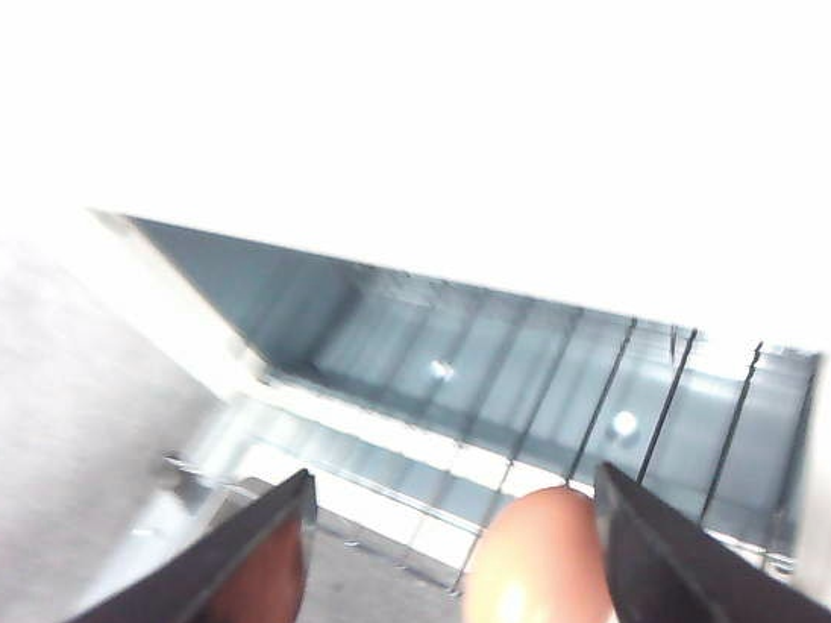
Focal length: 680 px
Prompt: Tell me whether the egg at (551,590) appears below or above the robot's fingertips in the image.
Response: below

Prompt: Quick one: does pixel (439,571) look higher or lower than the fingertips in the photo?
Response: lower

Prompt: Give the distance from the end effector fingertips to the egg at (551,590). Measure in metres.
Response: 0.024 metres

